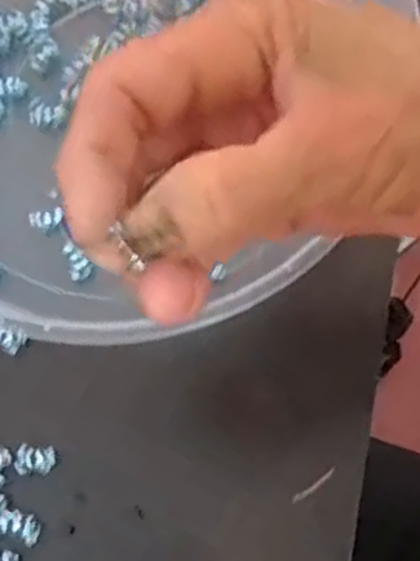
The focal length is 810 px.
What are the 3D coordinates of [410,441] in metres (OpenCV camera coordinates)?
(0.275, 0.221, 1.082)

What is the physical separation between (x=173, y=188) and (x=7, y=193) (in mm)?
180

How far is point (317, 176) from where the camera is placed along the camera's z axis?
19.0 centimetres

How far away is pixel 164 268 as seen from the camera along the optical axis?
0.207 meters

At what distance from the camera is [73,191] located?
0.669 feet

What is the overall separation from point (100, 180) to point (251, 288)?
9.5cm

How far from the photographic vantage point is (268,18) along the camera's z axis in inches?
8.30

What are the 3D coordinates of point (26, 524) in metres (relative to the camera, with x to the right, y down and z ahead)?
(-0.067, 0.089, 0.293)

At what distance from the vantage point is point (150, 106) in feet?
0.699

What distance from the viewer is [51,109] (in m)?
0.362

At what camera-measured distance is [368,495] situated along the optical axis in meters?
0.501

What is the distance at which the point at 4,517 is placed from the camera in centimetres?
29.5

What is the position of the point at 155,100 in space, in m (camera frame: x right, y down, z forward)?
(-0.013, -0.044, 0.212)

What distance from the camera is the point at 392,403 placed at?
108.7cm
